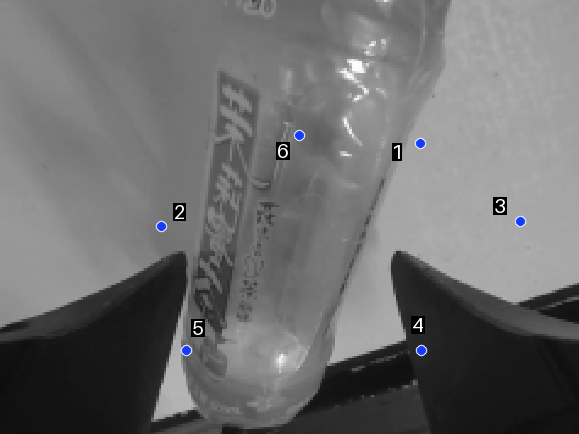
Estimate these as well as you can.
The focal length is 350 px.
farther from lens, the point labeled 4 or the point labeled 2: the point labeled 2
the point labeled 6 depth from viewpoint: 8.6 cm
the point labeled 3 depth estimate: 15.9 cm
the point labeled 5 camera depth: 13.5 cm
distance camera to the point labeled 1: 14.5 cm
